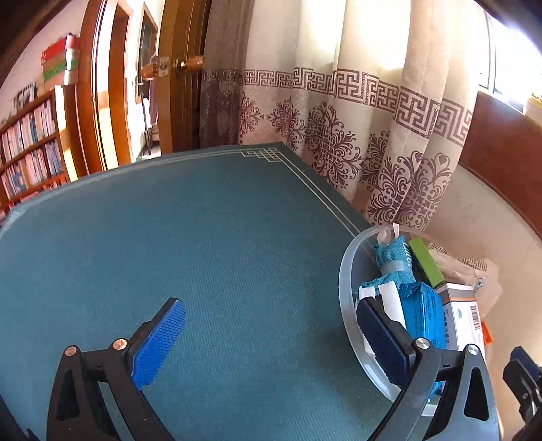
Of pixel <362, 302> and pixel <270, 176>, the more distant from the viewpoint is pixel <270, 176>.
Of pixel <212, 364> and pixel <251, 409>, the more remote from the camera is pixel <212, 364>.
Of pixel <318, 379> and pixel <423, 257>, the one in front from the camera's view is pixel <318, 379>.
Looking through the camera, pixel <226, 306> is about 17.4 cm away.
